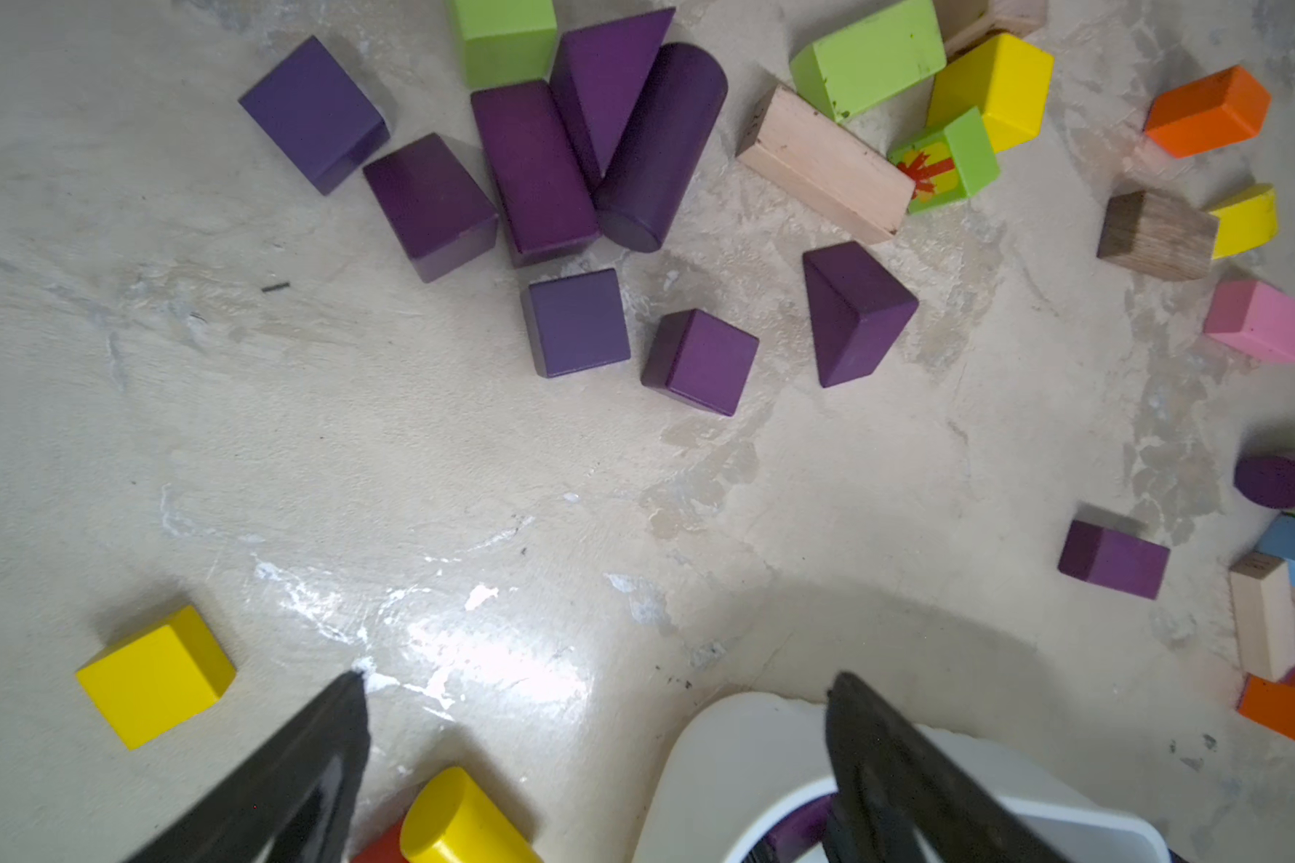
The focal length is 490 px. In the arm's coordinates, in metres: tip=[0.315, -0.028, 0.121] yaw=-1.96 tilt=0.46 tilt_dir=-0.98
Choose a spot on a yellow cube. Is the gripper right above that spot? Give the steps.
Yellow cube: pixel (156, 677)
Spot straight below the gripper: (529, 527)
Offset right in the picture: about -0.121 m
Offset up in the picture: about -0.034 m
Picture right, in the arm's axes = (cos(yaw), sin(yaw)) = (cos(-1.96), sin(-1.96)) = (-0.379, -0.925)
Picture up, in the arm's axes = (-sin(yaw), cos(yaw)) = (0.925, -0.379)
Move = offset right * picture right + offset up * picture up = -0.121 * (-0.379, -0.925) + (-0.034) * (0.925, -0.379) = (0.014, 0.125) m
Goal = tip + move = (0.315, -0.028) + (0.014, 0.125) = (0.329, 0.097) m
Distance to move = sqrt(0.014^2 + 0.125^2) = 0.126 m
Lined up (within 0.02 m)? 0.126 >= 0.02, so no
